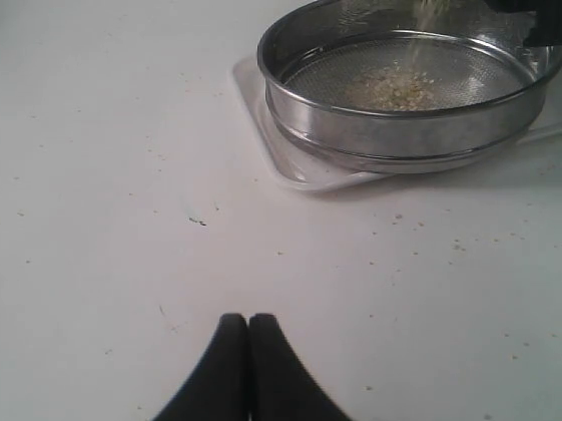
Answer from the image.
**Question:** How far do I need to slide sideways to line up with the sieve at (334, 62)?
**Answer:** 82 millimetres to the right.

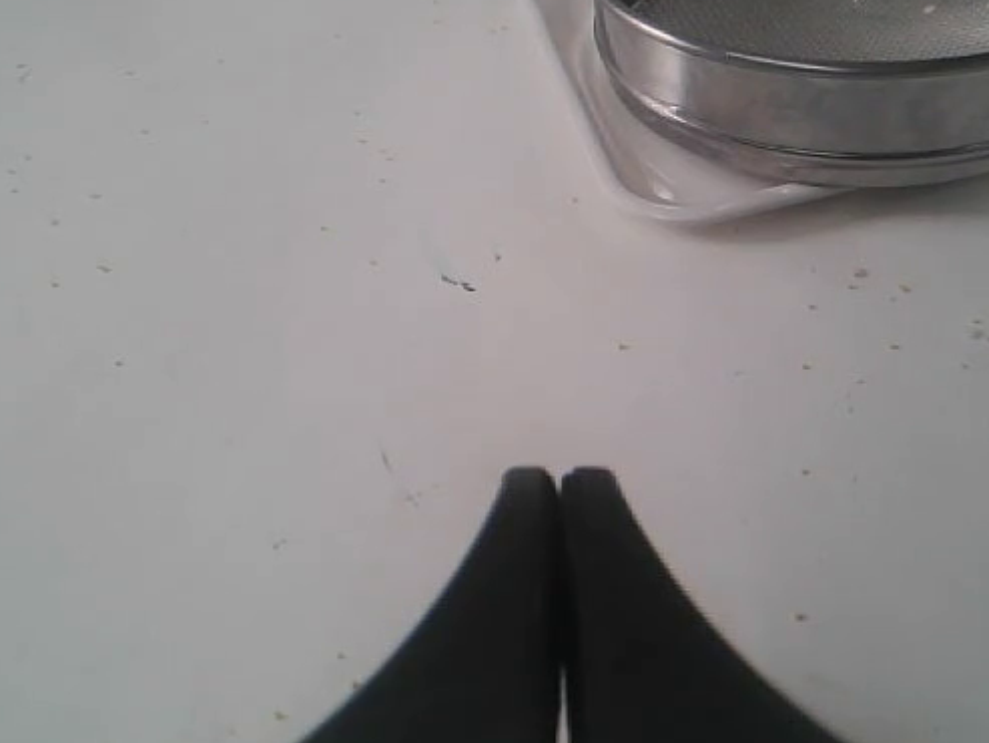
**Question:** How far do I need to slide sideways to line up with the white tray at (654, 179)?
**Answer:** 38 millimetres to the right.

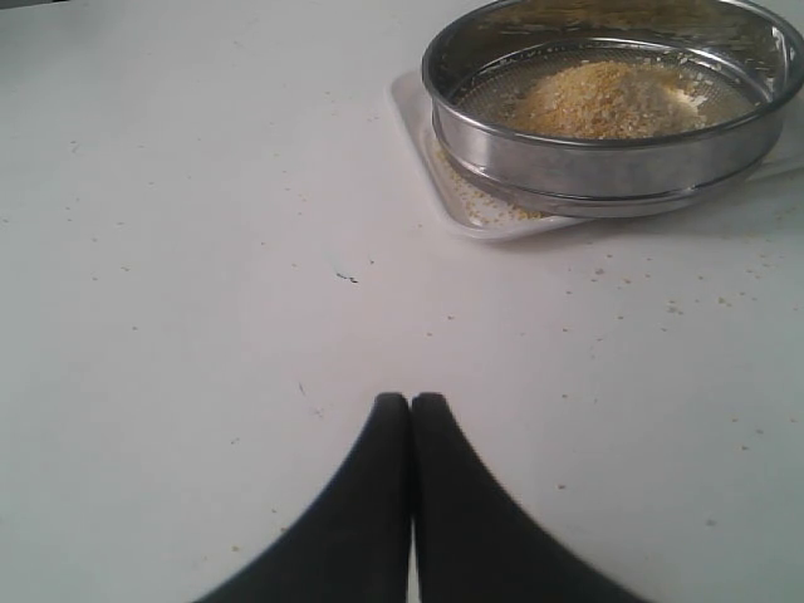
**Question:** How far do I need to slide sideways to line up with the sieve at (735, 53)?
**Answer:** 208 millimetres to the right.

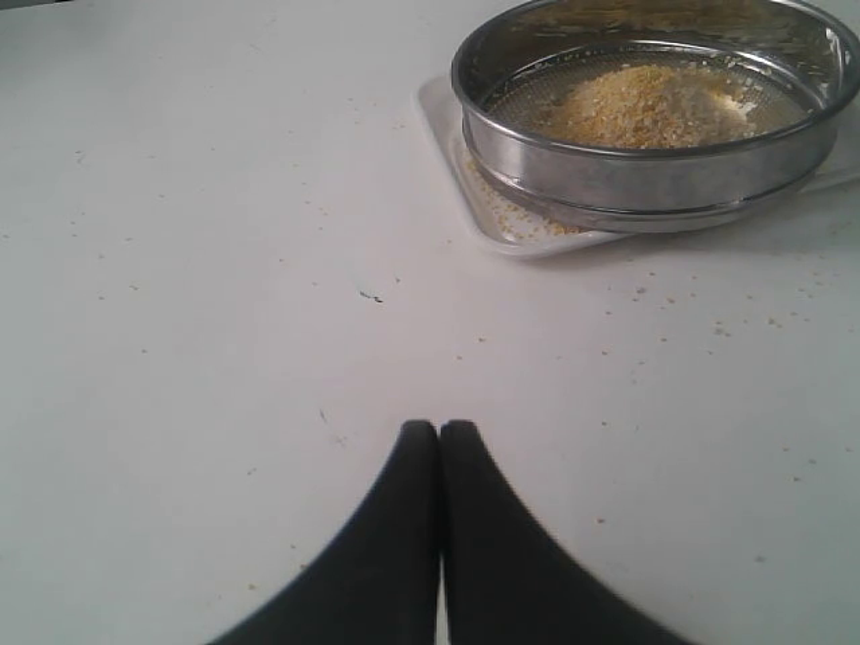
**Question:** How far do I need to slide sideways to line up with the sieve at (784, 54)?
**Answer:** 207 millimetres to the right.

